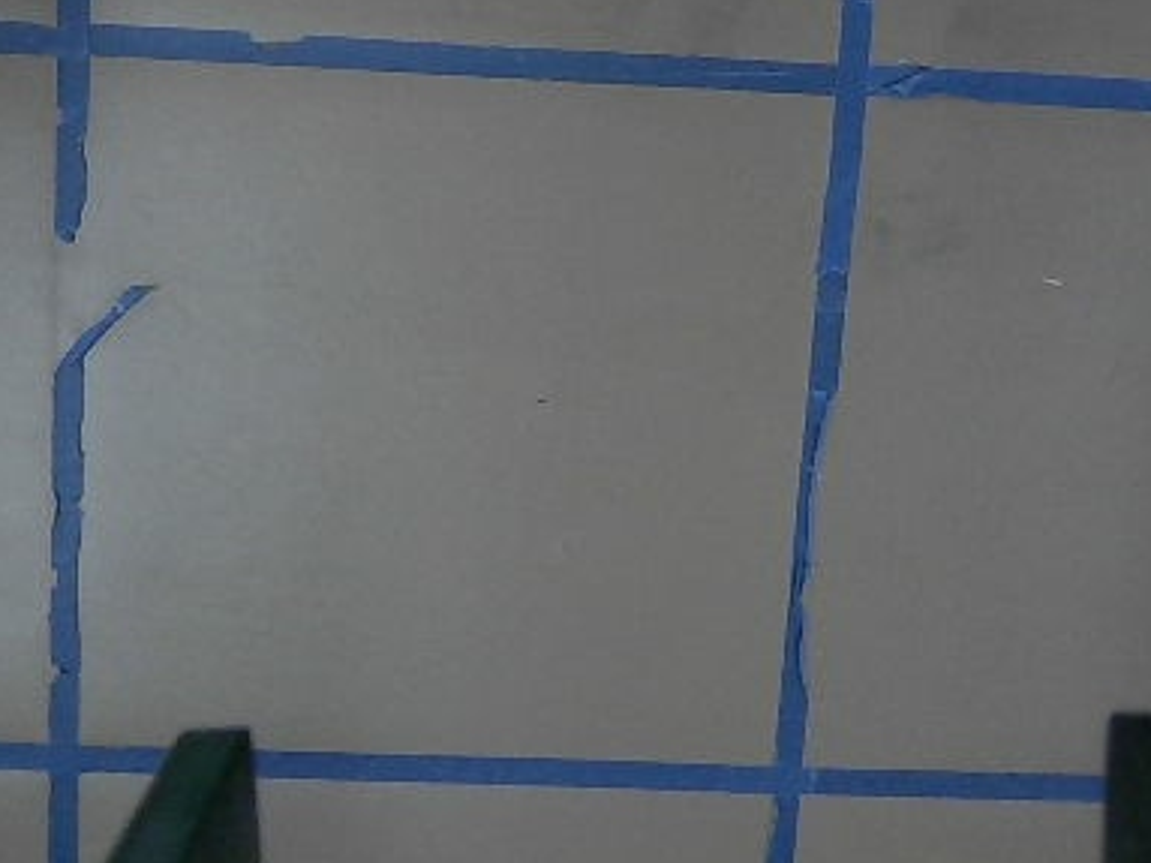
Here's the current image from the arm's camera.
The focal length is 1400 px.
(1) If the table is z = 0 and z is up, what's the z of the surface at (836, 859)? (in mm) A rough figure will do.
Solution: 0 mm
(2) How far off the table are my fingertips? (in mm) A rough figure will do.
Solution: 291 mm
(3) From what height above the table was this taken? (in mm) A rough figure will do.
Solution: 442 mm
